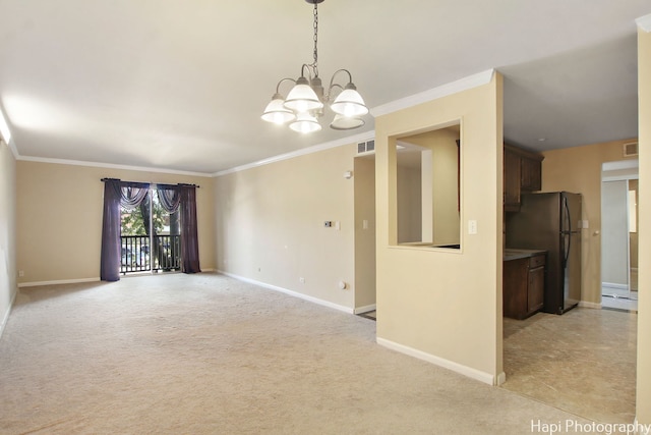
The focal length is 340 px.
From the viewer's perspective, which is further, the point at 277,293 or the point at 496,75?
the point at 277,293

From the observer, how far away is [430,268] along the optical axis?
10.3ft

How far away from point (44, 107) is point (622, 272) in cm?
908

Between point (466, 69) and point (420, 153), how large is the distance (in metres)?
2.28

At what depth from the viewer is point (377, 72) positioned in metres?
2.77

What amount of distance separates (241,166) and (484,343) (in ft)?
19.6

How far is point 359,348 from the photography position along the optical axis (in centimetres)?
346

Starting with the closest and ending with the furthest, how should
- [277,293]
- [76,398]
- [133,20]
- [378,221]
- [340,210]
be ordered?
[133,20] → [76,398] → [378,221] → [340,210] → [277,293]

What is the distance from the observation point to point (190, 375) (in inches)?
114

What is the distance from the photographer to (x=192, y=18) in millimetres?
2014

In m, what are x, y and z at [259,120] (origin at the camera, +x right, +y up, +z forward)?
(-0.79, 1.17, 4.10)

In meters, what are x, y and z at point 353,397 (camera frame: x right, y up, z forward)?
(0.21, -1.33, 2.51)

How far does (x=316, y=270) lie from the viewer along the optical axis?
18.1 feet

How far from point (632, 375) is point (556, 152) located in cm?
368

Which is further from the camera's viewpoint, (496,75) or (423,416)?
(496,75)

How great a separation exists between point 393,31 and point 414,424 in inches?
98.7

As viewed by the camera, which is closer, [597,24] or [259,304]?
[597,24]

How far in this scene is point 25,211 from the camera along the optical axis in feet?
21.3

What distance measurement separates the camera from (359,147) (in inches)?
189

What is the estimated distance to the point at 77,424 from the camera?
86.4 inches

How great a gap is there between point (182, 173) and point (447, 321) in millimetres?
7292

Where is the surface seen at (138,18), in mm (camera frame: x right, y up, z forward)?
(-1108, 1177, 2014)

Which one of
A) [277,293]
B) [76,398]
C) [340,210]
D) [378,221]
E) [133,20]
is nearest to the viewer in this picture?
[133,20]
